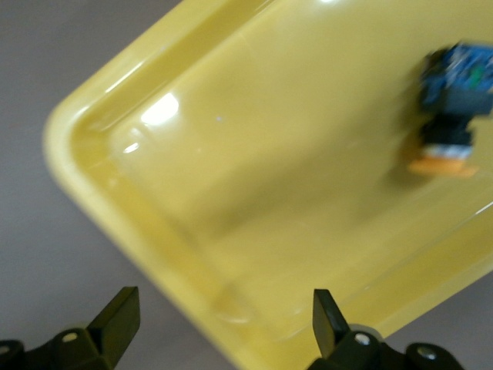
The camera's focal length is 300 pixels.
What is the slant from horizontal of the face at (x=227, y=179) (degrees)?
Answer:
1 deg.
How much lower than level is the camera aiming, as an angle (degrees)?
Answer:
76 deg.
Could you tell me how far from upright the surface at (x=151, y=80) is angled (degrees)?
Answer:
23 deg.
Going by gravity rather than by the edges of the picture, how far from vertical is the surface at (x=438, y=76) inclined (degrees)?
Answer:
12 deg.
